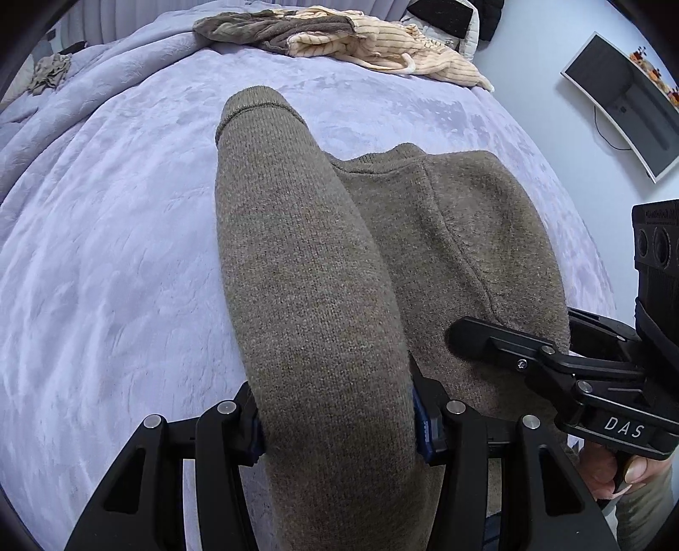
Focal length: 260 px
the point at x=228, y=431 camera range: 2.6 inches.
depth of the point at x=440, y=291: 5.0 inches.
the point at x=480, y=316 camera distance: 4.8 inches.
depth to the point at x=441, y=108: 15.8 inches.
